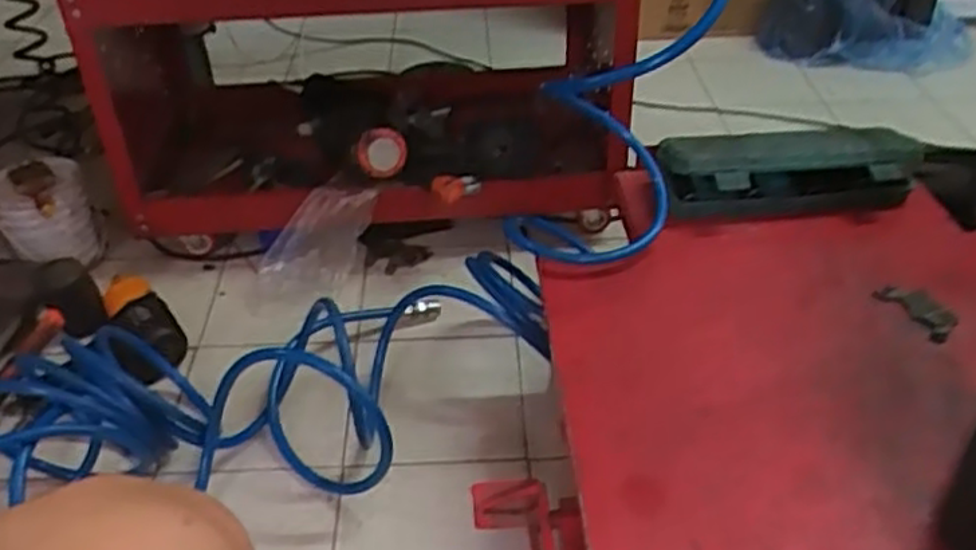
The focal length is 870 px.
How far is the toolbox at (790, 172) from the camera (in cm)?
99.4
